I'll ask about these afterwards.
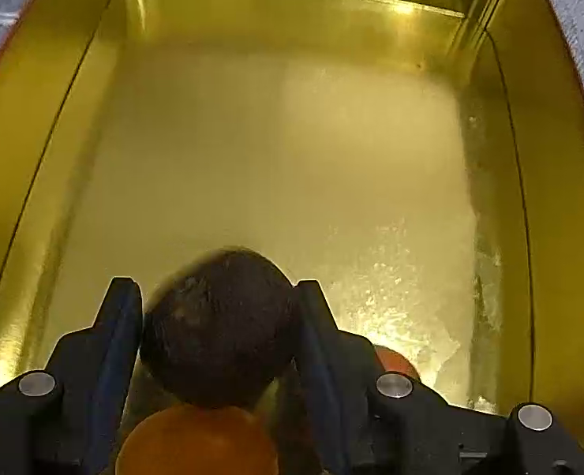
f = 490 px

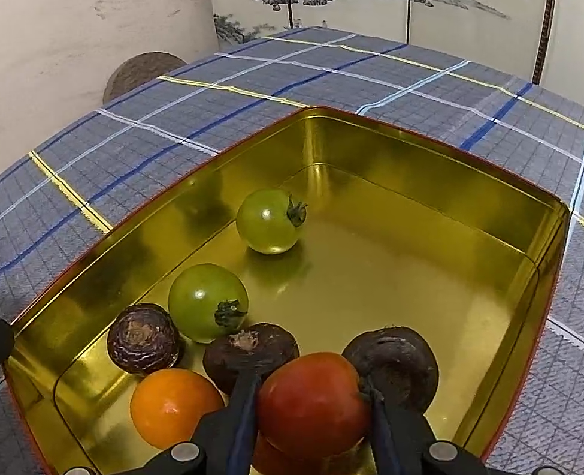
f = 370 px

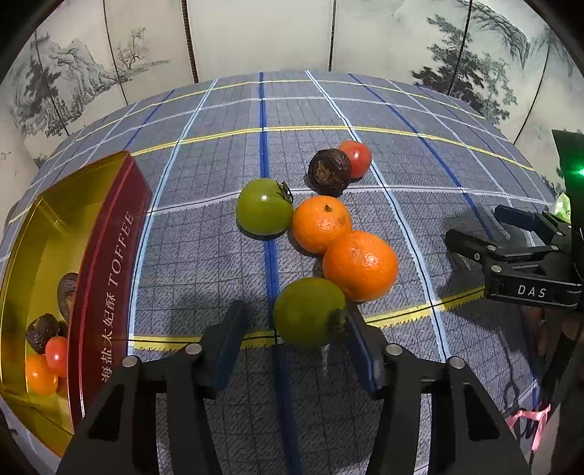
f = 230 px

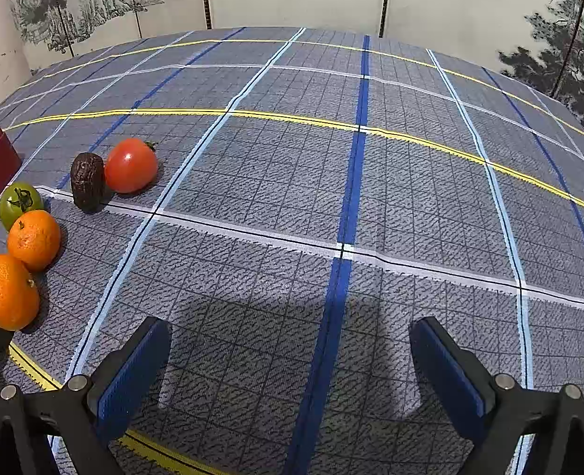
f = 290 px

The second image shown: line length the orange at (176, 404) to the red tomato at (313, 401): 58mm.
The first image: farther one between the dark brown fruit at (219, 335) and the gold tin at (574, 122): The gold tin.
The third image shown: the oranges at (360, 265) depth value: 101mm.
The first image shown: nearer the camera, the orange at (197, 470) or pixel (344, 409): Pixel (344, 409).
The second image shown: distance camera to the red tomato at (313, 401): 90mm.
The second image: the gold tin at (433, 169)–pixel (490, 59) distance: 800mm.
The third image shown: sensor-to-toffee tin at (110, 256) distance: 109mm.
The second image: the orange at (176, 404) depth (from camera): 118mm.
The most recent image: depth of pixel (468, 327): 110mm.
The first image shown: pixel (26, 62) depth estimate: 126mm.
